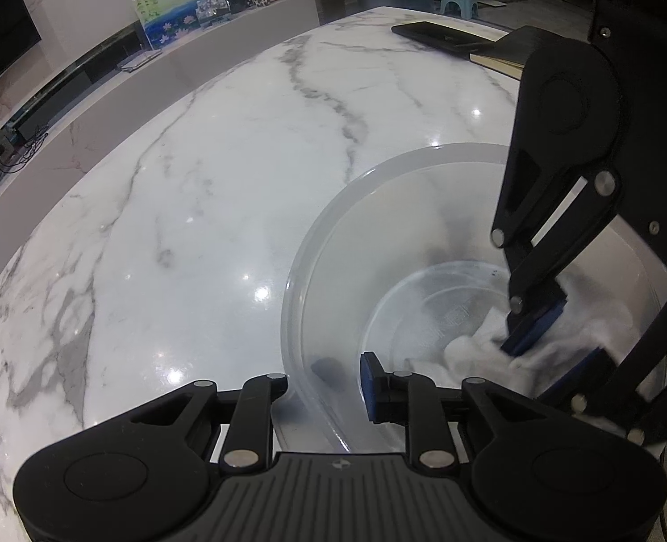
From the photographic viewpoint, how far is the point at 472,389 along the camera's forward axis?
8.9 cm

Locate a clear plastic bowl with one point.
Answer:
[333,235]

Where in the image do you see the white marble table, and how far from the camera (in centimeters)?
(198, 209), 25.5 centimeters

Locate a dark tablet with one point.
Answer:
[435, 31]

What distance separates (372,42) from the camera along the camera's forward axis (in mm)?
406

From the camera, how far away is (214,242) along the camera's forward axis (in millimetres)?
232

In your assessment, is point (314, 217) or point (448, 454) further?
point (314, 217)

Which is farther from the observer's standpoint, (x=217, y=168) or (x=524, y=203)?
(x=217, y=168)

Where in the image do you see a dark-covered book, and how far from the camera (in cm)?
(503, 56), 30.9 cm

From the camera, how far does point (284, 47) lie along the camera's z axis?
44.1 cm

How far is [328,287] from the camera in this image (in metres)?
0.17

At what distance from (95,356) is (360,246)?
0.21 metres

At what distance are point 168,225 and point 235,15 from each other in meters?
1.40

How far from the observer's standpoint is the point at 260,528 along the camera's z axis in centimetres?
4.1

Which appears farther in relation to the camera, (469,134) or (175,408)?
(469,134)

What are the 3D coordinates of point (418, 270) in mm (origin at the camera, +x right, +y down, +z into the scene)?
(49, 0, 188)

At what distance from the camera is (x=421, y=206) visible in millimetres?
186

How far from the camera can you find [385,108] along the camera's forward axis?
0.29 m

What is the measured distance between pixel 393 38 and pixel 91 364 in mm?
544

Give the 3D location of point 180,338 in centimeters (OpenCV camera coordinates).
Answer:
(-9.8, 4.2, 19.4)

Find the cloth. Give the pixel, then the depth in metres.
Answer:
(472, 351), 0.138 metres

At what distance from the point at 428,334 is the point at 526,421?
0.10m
